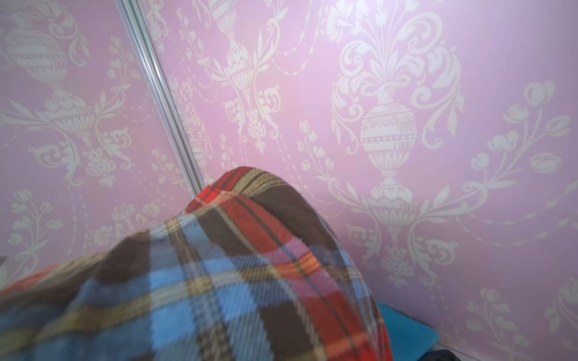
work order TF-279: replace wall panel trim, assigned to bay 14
### How far from the camera would you say the spot at 403,328 is? Round it.
The estimated depth of the spot at 403,328 from the camera is 0.38 m.

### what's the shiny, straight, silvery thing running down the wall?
a metal strip or pole

### The spot at pixel 408,221 and the spot at pixel 194,101: which is further from the camera?
Comparing how far the spot at pixel 408,221 and the spot at pixel 194,101 are from the camera, the farther is the spot at pixel 194,101.

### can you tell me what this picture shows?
a bunched-up plaid cloth in red, blue, brown and tan sits in front of a pink wall with white urn and flower designs.

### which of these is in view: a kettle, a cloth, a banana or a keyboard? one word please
cloth

### What's the range from the camera to the spot at pixel 412,98? Round it.
In this image, the depth of the spot at pixel 412,98 is roughly 0.28 m.

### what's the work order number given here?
the work order number is TF-279.

